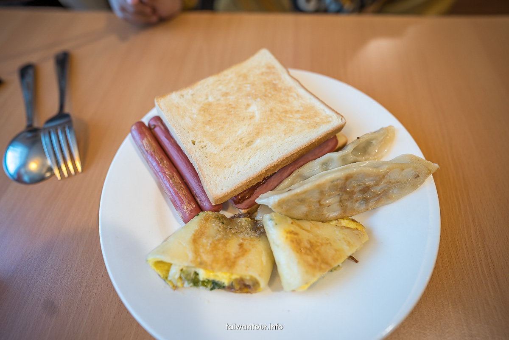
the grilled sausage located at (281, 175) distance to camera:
252mm
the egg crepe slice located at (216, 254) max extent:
78mm
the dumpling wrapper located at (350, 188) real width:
34mm
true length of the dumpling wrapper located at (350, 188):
127mm
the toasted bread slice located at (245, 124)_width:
97mm
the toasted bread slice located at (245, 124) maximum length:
137mm
